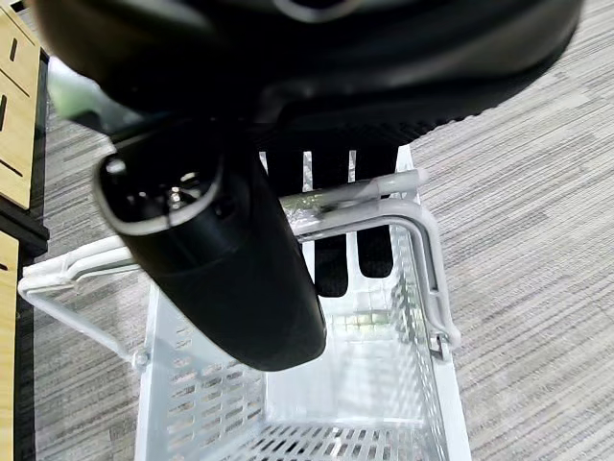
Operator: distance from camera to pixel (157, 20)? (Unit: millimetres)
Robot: It's roughly 40 millimetres from the lens.
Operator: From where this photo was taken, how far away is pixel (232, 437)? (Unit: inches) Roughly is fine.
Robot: Depth: 12 inches.
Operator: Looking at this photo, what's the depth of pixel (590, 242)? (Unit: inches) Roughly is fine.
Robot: Roughly 23 inches from the viewpoint.
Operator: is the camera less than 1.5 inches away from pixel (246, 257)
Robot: No
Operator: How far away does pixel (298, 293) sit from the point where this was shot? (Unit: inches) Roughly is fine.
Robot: 3 inches, roughly.
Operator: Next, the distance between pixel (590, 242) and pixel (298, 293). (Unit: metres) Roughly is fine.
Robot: Around 0.78 metres, point to point.
